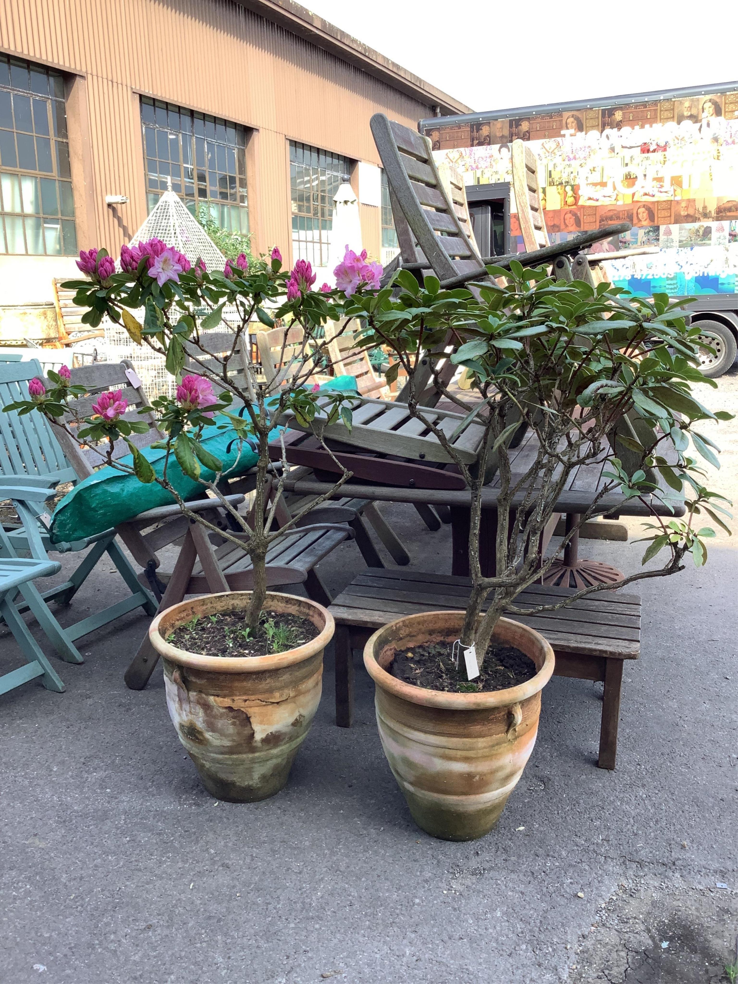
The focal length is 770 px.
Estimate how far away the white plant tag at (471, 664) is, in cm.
206.8
